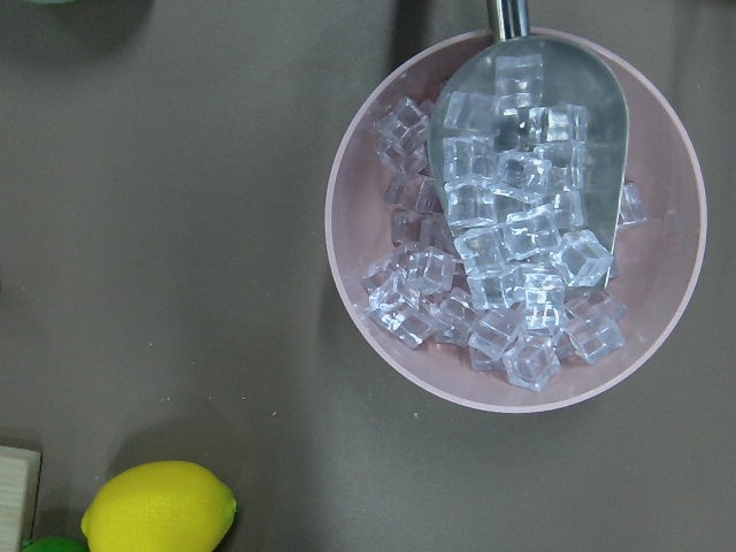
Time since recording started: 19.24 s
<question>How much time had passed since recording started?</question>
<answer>19.24 s</answer>
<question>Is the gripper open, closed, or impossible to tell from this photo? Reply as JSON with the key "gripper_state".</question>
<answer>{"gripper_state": "impossible to tell"}</answer>
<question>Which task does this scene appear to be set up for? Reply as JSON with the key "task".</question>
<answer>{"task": "scooping clear ice cubes from a pink bowl with a metal scoop"}</answer>
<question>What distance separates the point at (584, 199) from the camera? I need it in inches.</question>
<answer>I'd estimate 11.3 in.</answer>
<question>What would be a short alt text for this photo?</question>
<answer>Pink bowl of clear cubes with a scoop, near a lemon</answer>
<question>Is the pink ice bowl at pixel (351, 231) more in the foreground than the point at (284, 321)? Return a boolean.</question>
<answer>true</answer>
